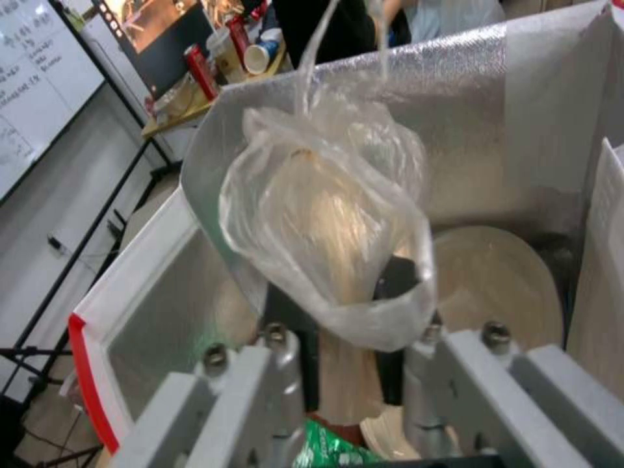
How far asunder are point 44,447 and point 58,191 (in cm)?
124.3

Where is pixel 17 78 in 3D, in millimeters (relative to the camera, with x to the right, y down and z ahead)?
(-1730, -699, 1861)

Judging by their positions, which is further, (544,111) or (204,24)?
(204,24)

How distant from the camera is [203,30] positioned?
4.026 ft

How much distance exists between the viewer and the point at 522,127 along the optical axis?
0.220 meters

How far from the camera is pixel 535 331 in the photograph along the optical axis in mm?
262

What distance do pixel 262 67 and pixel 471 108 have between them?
1102 millimetres

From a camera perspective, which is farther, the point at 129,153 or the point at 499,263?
the point at 129,153

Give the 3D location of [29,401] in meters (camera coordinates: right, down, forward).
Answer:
(-1.731, 0.760, 1.942)

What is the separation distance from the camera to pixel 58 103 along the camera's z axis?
80.53 inches

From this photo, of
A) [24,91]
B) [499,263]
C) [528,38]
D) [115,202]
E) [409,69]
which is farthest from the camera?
[115,202]

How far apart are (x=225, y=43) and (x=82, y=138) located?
1883 millimetres

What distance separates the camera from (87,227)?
93.17 inches

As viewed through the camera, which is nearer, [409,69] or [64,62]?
[409,69]

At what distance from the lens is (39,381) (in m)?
1.963

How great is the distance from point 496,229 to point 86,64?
278.1 centimetres

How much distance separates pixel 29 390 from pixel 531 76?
266.8cm

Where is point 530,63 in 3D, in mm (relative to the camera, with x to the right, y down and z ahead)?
(137, -82, 197)

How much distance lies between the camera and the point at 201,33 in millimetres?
1229

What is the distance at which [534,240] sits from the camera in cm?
27.9

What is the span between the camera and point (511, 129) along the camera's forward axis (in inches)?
8.79

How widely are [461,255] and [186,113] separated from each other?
124.7 cm

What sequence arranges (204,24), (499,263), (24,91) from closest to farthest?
(499,263) < (204,24) < (24,91)
